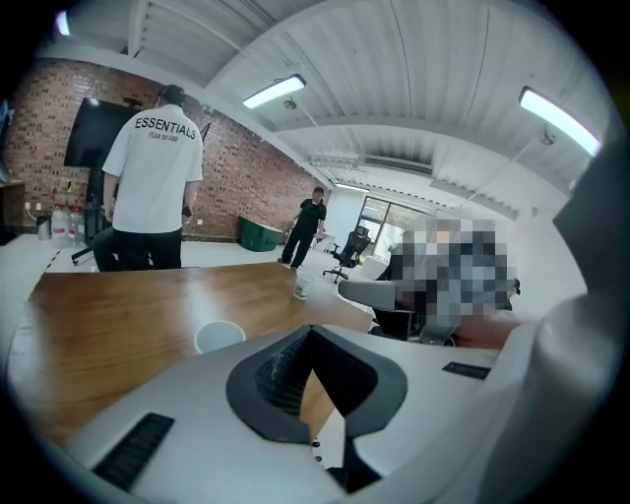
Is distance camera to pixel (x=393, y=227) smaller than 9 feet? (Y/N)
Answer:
N
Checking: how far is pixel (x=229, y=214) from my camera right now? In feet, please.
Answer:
9.5 feet
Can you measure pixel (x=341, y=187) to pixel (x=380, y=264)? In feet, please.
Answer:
11.6 feet
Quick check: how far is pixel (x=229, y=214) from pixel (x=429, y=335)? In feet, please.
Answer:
11.2 feet
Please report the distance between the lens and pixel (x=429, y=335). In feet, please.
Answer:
0.3 feet
